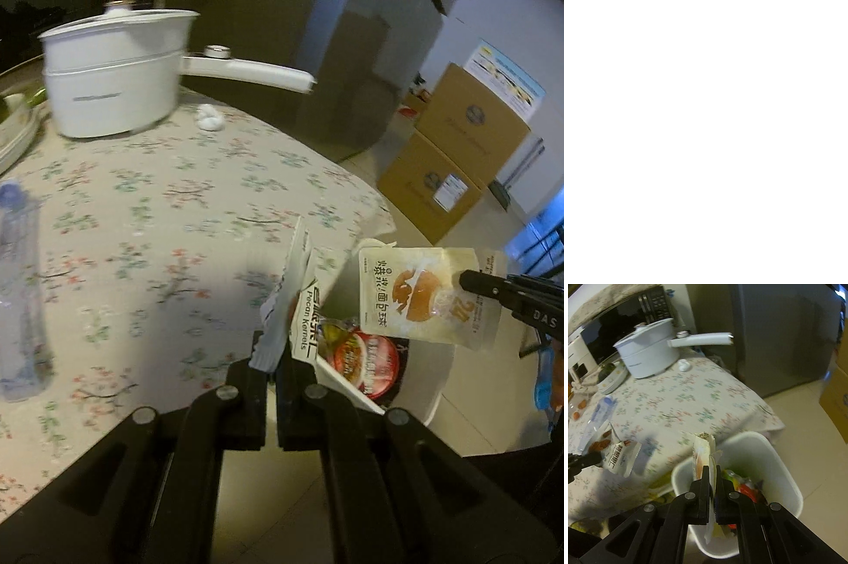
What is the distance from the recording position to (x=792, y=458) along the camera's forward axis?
47.1 centimetres

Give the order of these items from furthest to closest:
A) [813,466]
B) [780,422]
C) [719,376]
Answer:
1. [813,466]
2. [719,376]
3. [780,422]

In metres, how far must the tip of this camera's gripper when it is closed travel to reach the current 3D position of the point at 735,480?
0.26

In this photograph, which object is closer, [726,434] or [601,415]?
[726,434]

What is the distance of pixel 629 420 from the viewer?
314 millimetres

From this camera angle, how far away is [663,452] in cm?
23.7

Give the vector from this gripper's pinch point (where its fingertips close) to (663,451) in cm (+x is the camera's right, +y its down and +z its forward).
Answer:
(-9.0, 0.4, 11.2)

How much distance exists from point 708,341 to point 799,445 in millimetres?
558

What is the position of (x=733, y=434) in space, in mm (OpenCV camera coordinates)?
(53, 22, 276)

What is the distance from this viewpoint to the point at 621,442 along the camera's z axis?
0.18 meters

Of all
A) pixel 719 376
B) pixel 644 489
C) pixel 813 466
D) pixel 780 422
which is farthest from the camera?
pixel 813 466

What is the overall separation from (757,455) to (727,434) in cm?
10.6

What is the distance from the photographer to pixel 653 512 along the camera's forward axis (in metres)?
0.06

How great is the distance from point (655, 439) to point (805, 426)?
0.66m

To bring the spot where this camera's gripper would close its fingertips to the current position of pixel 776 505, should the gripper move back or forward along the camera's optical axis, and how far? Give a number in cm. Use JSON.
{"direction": "back", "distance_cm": 6.6}

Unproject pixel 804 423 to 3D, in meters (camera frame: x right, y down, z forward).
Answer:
(0.492, -0.014, 0.553)

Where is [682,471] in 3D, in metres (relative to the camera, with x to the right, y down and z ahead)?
(-0.054, 0.101, 0.272)

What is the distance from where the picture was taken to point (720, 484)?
87 mm

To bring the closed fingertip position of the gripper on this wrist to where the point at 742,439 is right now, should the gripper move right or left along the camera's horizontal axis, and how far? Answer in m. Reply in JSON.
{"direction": "right", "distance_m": 0.073}

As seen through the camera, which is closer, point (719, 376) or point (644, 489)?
point (644, 489)

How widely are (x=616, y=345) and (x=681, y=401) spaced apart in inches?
12.58

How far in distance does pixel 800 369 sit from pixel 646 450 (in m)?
0.81

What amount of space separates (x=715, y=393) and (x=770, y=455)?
7.40 inches

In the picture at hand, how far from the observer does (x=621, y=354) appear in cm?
34.8

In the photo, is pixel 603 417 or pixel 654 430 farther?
pixel 603 417

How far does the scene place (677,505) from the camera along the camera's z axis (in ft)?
0.21

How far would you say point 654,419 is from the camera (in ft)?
0.96
